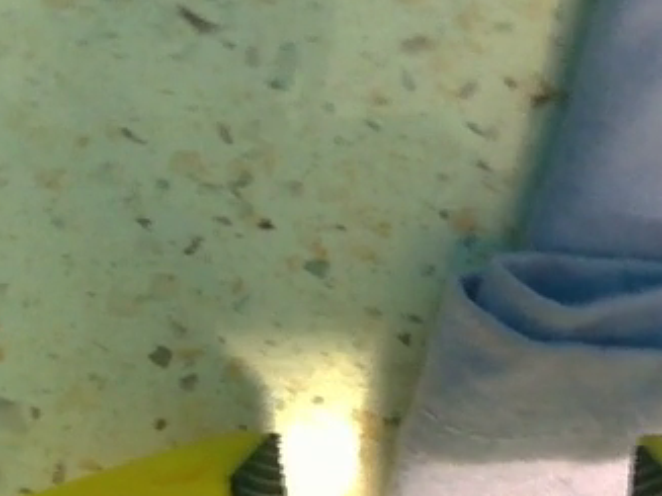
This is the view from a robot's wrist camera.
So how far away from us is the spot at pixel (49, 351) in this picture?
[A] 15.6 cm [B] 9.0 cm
B
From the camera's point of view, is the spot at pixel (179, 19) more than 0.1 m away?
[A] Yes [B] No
B
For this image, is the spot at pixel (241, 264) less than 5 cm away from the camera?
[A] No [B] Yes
A
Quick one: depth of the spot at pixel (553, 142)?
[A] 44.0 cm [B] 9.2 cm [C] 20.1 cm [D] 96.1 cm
B
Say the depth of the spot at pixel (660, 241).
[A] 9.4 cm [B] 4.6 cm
A
